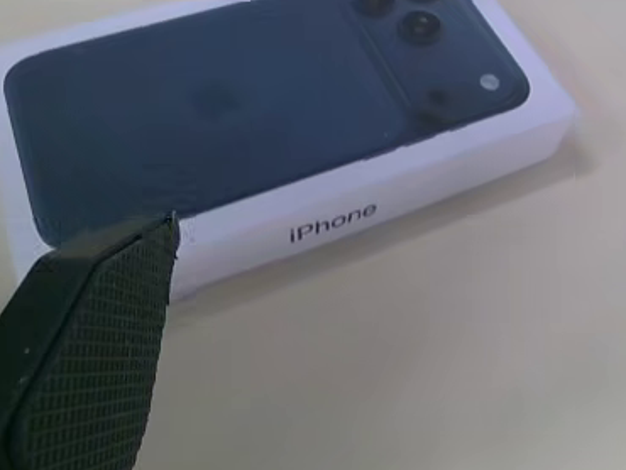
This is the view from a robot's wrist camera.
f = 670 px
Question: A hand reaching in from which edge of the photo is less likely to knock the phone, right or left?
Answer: Right.

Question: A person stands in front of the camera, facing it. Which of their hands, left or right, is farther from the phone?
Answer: Left.

